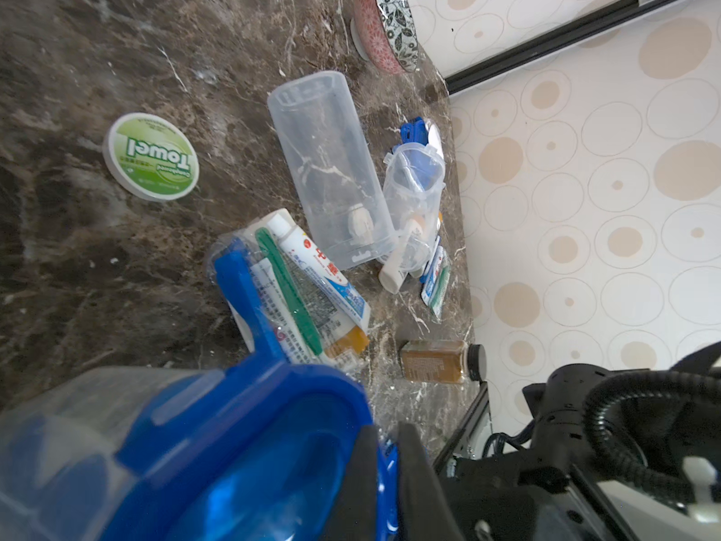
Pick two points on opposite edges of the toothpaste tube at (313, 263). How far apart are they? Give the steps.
Real size ≈ 10.5 cm
Endpoints: (271, 216), (368, 325)
Apparent size = sqrt((368 - 271)^2 + (325 - 216)^2) = 146 px
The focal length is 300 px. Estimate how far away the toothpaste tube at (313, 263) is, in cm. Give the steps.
Distance = focal length * real size / apparent size = 300 * 10.5 / 146 = 21.6 cm
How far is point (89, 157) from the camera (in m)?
0.16
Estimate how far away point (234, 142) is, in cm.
23.3
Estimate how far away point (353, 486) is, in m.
0.07
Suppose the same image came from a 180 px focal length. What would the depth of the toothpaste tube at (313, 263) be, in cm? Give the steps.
Distance = focal length * real size / apparent size = 180 * 10.5 / 146 = 12.9 cm
